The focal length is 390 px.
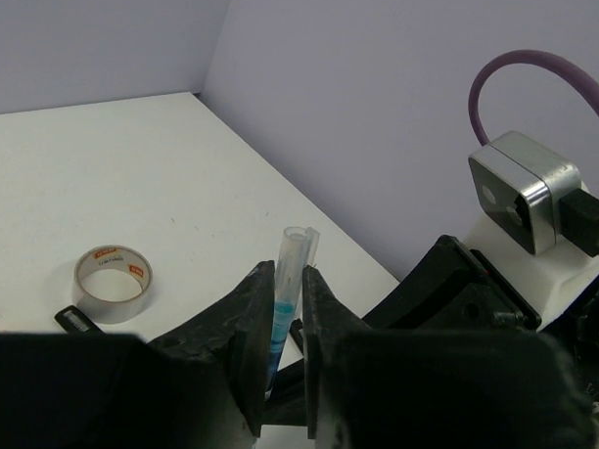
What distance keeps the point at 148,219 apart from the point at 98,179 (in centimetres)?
10.1

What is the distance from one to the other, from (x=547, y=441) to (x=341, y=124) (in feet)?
2.517

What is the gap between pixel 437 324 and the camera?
0.567 ft

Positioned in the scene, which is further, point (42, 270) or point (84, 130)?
point (84, 130)

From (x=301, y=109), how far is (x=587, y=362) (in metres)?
0.689

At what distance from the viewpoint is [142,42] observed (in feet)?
2.276

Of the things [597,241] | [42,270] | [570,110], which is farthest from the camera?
[570,110]

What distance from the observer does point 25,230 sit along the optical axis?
48.2 cm

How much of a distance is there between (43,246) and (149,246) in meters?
0.128

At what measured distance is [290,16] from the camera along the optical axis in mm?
742

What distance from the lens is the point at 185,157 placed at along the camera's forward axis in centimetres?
72.2

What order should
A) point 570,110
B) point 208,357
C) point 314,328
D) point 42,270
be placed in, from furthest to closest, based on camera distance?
point 570,110
point 42,270
point 314,328
point 208,357

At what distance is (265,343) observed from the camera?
0.393 ft

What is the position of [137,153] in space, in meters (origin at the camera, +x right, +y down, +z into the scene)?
(-0.281, -0.124, 0.670)

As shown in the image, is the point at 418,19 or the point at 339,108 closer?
the point at 418,19

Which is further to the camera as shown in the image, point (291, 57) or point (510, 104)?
point (291, 57)

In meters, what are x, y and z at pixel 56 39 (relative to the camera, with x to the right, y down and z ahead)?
(-0.361, -0.275, 0.573)

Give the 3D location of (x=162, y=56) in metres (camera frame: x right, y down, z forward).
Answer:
(-0.267, -0.329, 0.754)

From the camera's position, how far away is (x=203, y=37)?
0.805 meters

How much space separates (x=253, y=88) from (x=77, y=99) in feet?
1.133

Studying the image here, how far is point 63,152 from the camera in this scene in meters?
0.593

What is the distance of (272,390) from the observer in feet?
0.610

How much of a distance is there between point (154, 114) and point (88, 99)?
0.118 metres
